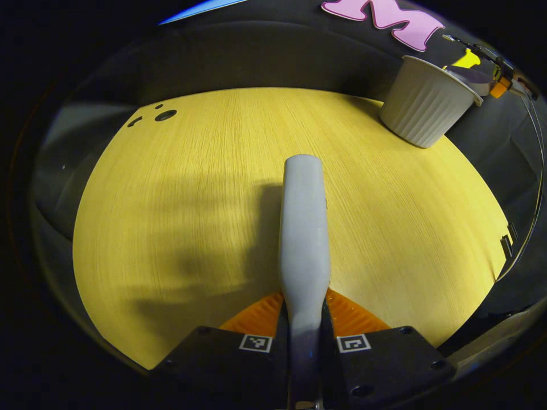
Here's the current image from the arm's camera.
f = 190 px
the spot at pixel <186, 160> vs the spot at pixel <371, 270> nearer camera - the spot at pixel <371, 270>
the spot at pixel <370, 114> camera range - 0.34 m
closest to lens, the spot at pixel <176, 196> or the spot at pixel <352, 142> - the spot at pixel <176, 196>
